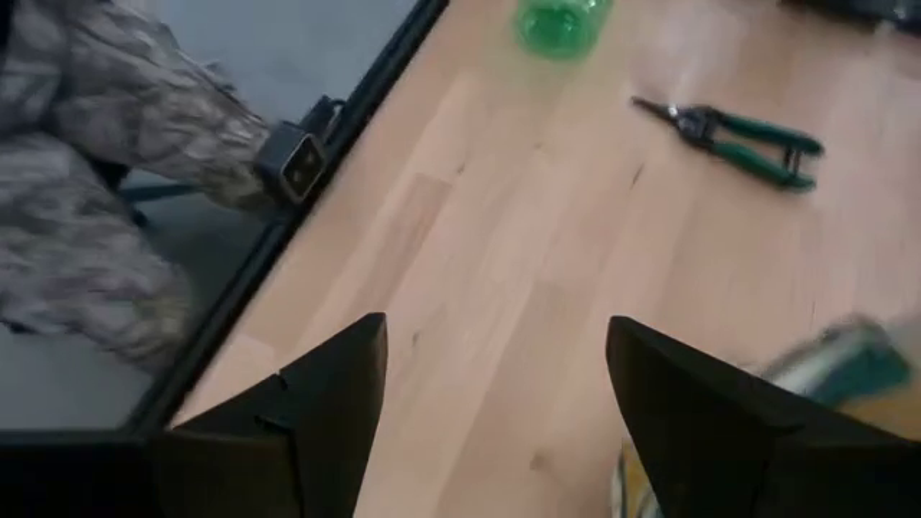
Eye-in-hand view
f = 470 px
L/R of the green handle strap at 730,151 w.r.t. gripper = right
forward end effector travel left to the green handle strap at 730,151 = 31.1cm
